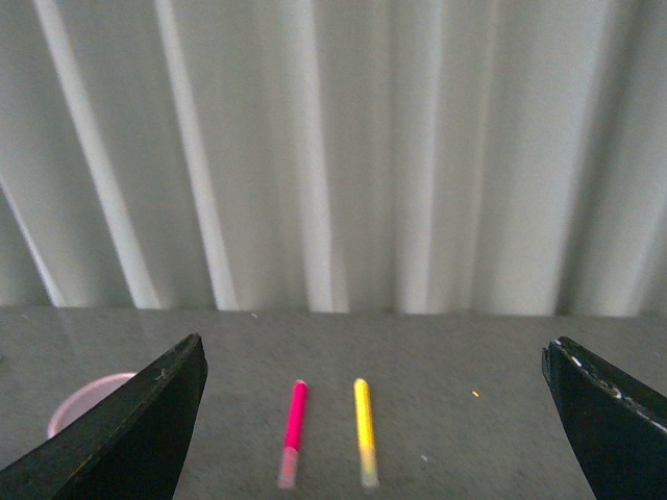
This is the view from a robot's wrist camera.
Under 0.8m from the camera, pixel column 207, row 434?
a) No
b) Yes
b
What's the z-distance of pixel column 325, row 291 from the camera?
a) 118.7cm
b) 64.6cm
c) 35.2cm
b
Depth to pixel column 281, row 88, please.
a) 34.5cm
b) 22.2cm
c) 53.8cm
c
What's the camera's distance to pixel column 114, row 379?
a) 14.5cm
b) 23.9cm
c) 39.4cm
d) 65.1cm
c
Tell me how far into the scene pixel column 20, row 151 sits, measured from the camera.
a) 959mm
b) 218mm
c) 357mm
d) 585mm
d
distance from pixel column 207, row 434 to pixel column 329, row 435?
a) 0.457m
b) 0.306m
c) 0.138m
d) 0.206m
c
